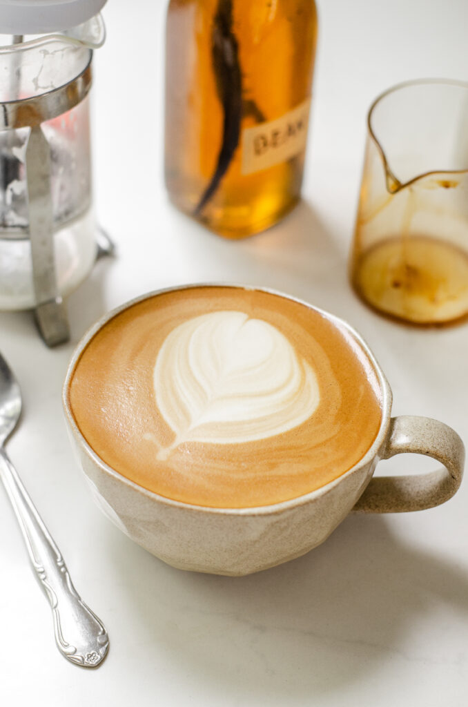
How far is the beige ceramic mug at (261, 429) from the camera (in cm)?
65.6
